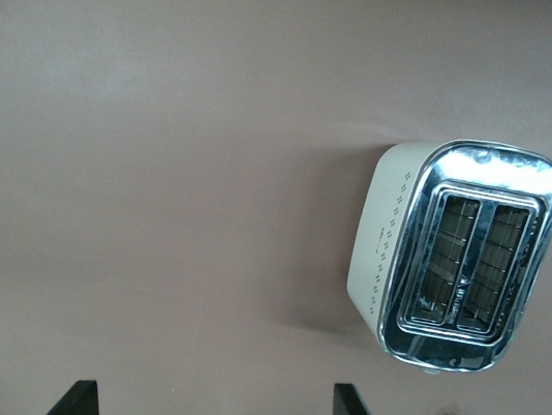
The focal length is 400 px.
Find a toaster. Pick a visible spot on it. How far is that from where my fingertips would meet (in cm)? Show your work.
Where the fingertips would meet: pixel (219, 391), depth ~ 16.4 cm
Toaster: pixel (457, 220), depth ~ 44.1 cm
Ahead = object depth - fingertip depth = 44.1 - 16.4 = 27.7 cm
Right of the fingertips ~ 24.6 cm
Down from the fingertips ~ -8.7 cm
Straight-line distance = sqrt(ahead**2 + right**2 + down**2) = sqrt(27.7**2 + 24.6**2 + (-8.7)**2) = 38.1 cm
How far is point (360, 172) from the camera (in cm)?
57.6
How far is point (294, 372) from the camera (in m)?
0.65
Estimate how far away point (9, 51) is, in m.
0.55
